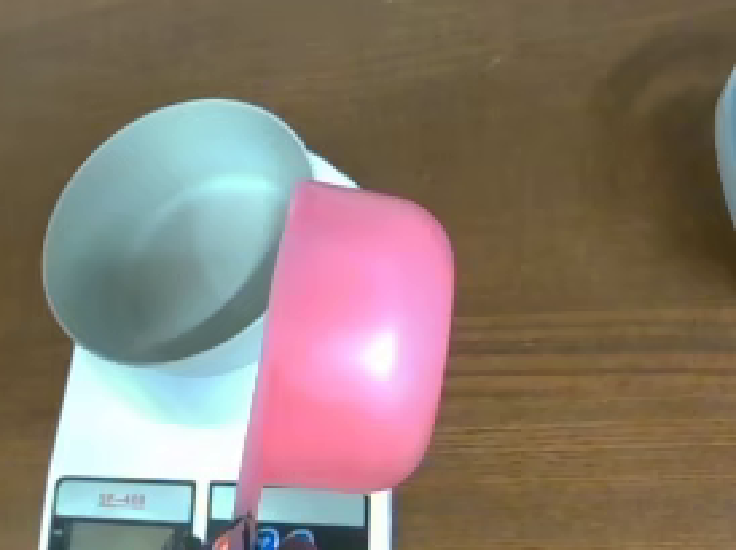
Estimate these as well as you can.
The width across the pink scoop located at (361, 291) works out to 2 cm.
